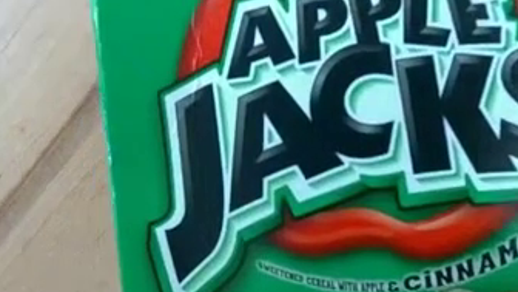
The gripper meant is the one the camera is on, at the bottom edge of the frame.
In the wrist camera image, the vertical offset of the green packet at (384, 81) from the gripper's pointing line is 48 mm up.
